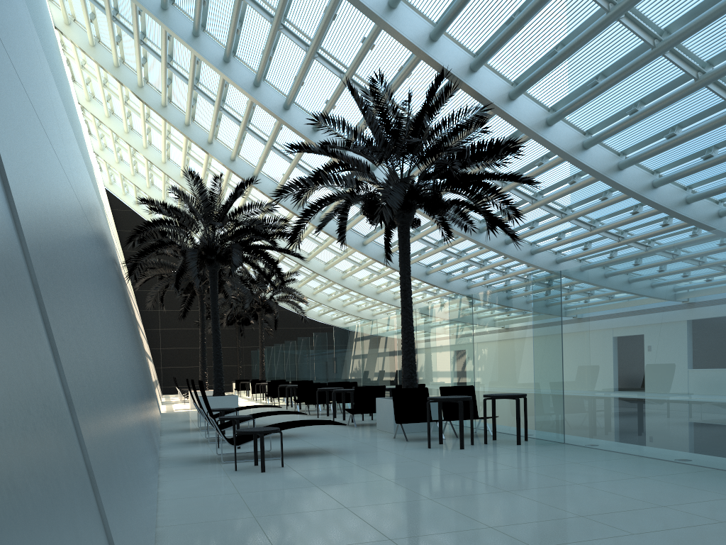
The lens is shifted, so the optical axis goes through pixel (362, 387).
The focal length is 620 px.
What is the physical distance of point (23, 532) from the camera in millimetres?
1434

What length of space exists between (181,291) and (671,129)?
47.4 feet

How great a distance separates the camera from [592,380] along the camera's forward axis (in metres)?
8.83

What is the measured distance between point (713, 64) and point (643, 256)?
4789mm

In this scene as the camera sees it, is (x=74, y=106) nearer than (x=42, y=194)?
No

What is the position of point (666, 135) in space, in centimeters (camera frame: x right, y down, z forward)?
(582, -483, 1184)

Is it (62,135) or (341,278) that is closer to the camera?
(62,135)

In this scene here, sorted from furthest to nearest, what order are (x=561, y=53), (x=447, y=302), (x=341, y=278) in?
(x=341, y=278), (x=447, y=302), (x=561, y=53)

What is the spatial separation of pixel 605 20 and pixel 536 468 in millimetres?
7269

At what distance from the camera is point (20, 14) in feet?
19.3

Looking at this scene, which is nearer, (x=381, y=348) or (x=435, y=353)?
(x=435, y=353)

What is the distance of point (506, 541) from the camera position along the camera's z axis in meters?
4.35

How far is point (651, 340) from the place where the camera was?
304 inches

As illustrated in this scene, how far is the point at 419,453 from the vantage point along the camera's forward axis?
29.2 ft

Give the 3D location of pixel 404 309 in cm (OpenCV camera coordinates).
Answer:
(82, -156, 1227)

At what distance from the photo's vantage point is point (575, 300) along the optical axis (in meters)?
9.13

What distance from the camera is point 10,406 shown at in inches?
63.9

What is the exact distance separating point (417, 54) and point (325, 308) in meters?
27.8

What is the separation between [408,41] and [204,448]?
27.6 ft

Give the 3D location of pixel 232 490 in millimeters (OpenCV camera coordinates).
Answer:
(-1375, 1088, 6531)

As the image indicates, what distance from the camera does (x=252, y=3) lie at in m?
13.8

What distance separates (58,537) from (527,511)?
4169 millimetres

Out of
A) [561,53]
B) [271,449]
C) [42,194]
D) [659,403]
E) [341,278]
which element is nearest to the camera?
[42,194]
